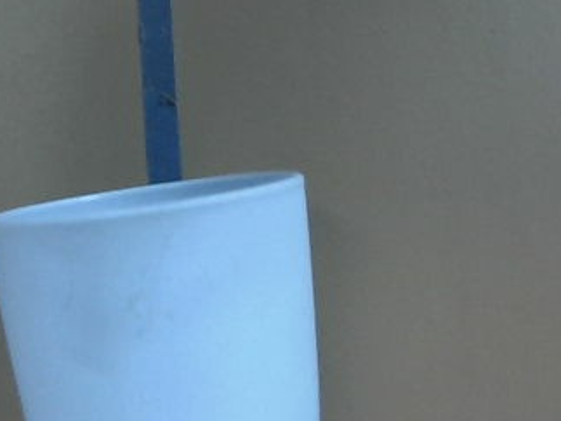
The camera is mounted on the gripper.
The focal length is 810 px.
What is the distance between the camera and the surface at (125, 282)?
6.5 inches
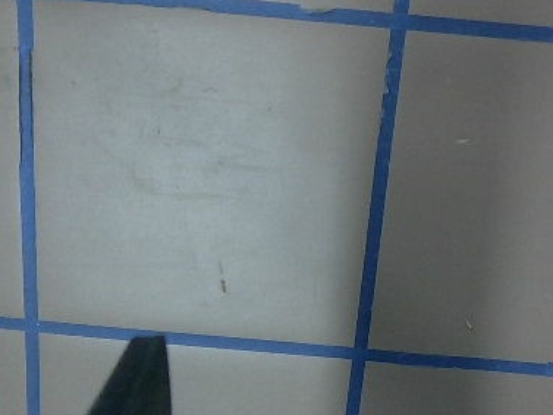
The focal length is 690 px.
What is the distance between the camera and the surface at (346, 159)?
18.0 inches
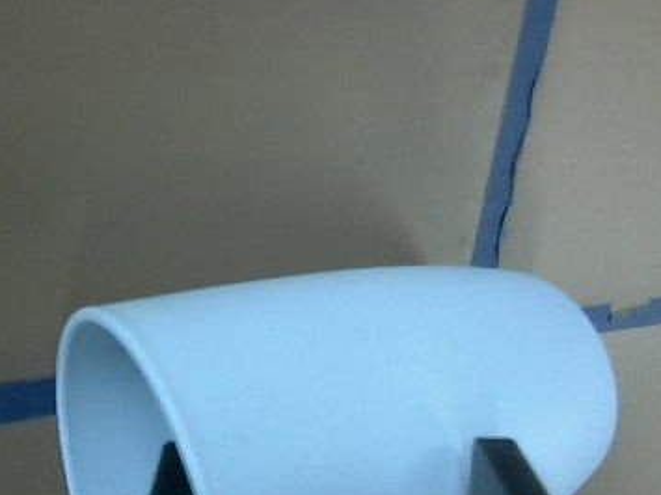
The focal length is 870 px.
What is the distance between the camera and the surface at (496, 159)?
8.9 inches
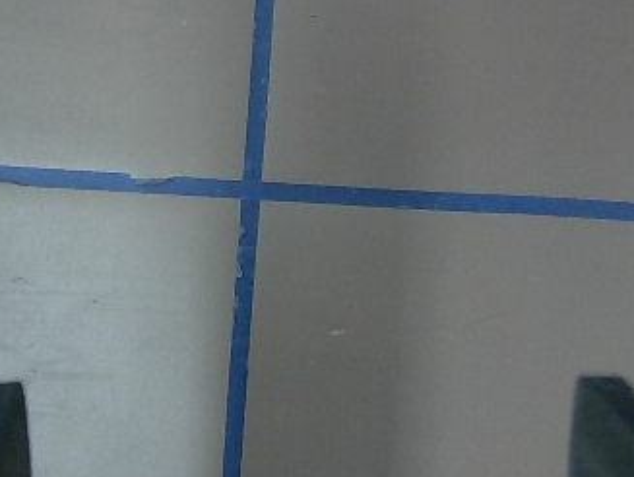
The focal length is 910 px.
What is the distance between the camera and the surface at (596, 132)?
19.2 inches
